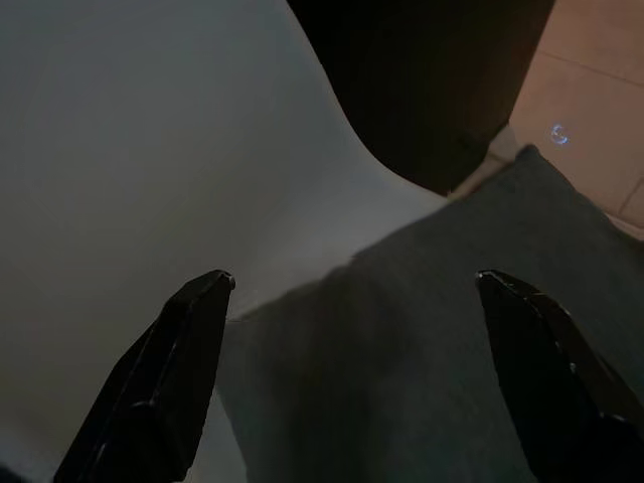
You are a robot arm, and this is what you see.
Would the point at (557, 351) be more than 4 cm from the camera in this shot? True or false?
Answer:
true
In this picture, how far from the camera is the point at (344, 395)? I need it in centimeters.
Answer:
30.8 cm
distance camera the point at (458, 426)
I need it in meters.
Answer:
0.289 m
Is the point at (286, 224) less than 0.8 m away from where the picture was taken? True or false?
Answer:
true
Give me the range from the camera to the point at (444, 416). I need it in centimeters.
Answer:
29.2 cm
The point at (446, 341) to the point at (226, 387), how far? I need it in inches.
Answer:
7.4 in
